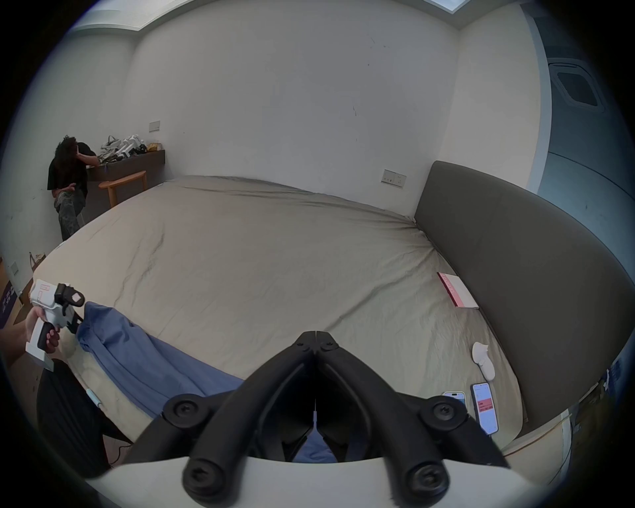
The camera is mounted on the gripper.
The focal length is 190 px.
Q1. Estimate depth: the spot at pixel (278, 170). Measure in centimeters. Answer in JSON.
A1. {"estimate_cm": 126.5}

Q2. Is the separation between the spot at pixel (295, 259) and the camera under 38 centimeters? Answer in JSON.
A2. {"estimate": false}

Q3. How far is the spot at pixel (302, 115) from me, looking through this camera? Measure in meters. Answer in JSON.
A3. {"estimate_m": 1.043}

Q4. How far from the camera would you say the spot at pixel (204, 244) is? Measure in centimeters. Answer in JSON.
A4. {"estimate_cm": 58.1}

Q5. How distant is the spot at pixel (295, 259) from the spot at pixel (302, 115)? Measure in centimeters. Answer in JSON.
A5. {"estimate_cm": 104.3}

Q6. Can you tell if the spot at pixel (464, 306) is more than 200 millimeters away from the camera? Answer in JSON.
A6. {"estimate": true}

